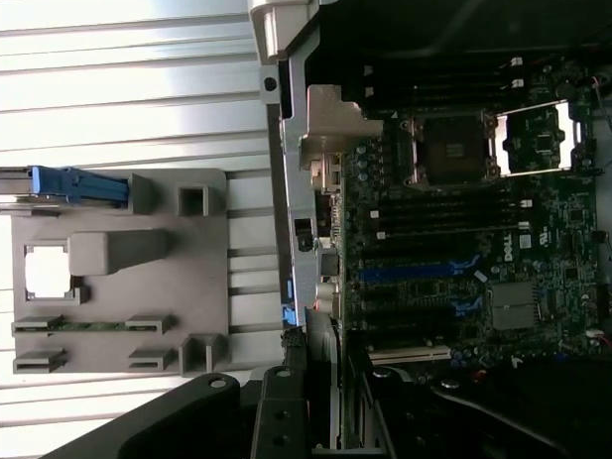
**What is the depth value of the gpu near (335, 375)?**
I'd say 131 mm.

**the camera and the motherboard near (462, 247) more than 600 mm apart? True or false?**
False.

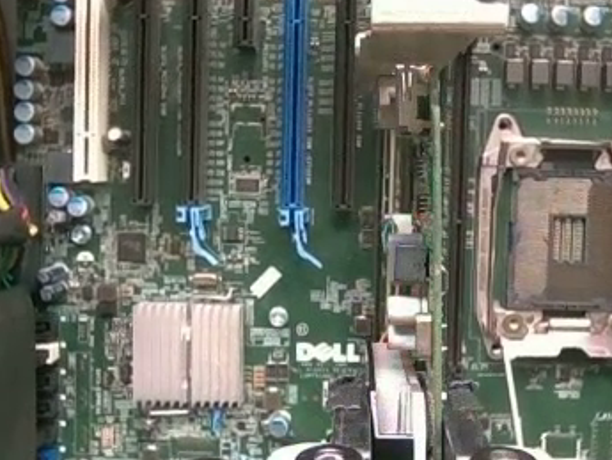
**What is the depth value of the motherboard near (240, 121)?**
I'd say 290 mm.

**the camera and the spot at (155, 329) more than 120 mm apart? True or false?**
True.

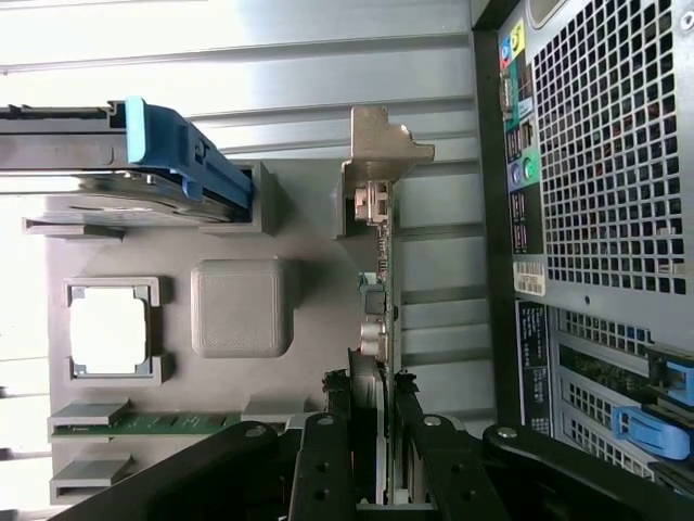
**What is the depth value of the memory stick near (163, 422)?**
I'd say 250 mm.

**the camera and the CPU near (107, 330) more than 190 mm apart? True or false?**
True.

